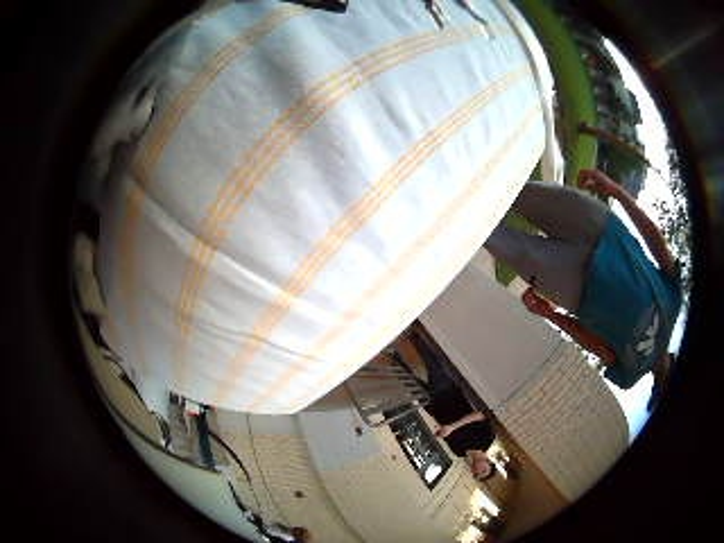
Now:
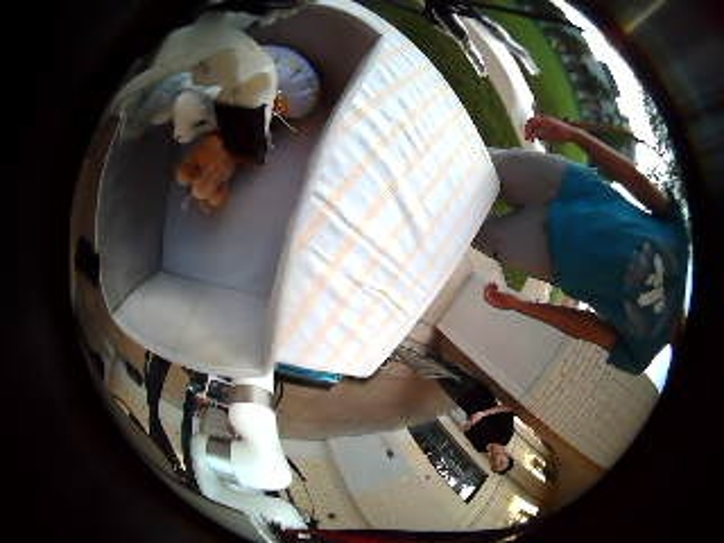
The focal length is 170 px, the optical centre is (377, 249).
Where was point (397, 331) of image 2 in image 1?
[320, 383]
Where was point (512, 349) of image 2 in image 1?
[496, 356]
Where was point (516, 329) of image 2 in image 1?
[504, 334]
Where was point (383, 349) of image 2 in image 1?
[302, 398]
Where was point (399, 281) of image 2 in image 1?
[296, 320]
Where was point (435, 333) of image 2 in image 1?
[414, 322]
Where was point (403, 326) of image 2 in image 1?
[334, 378]
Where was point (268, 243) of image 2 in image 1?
out of view
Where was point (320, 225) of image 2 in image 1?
out of view
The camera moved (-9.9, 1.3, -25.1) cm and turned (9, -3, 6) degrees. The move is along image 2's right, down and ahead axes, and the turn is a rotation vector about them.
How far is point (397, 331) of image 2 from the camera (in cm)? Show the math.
Match in image 1: (320, 383)
Lens distortion: too large to triangulate
Depth by eye ≈ 41.6 cm
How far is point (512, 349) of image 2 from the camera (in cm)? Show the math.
Match in image 1: (496, 356)
Lens distortion: too large to triangulate
Depth by eye ≈ 108.1 cm
